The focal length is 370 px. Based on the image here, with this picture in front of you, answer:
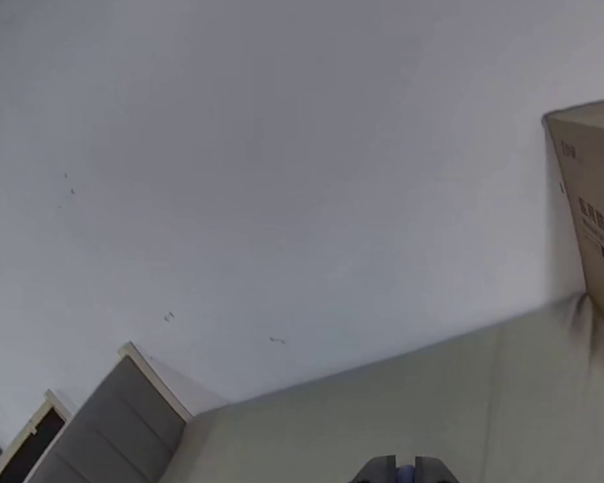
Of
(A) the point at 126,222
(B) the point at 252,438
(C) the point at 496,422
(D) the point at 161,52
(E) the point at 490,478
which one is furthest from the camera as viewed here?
(A) the point at 126,222

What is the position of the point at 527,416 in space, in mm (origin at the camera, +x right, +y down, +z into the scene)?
(434, 340, 576)

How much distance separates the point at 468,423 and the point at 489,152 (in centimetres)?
61.7

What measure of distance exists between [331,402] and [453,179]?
0.68 meters

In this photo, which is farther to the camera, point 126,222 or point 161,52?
point 126,222

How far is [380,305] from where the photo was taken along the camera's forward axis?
996 mm

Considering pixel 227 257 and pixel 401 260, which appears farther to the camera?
pixel 227 257

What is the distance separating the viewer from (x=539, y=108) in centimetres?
70.7

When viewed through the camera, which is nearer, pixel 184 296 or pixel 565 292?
pixel 565 292

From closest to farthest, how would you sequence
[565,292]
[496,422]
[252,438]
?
[496,422] → [565,292] → [252,438]

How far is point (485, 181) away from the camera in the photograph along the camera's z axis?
803mm

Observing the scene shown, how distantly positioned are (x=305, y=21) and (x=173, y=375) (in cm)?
124.4

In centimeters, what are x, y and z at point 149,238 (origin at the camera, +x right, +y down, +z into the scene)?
(-48.1, -2.3, 113.8)

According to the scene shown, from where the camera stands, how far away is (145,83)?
962 millimetres

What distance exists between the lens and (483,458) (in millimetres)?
551

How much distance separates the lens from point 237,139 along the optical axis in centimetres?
94.8

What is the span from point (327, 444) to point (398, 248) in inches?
20.80

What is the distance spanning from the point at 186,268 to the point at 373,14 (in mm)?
858

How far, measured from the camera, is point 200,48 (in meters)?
0.89

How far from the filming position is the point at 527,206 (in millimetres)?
788

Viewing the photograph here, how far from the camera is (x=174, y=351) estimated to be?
129.3 cm

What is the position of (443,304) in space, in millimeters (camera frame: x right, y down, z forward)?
(377, 164, 939)

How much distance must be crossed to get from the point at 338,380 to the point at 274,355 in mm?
230
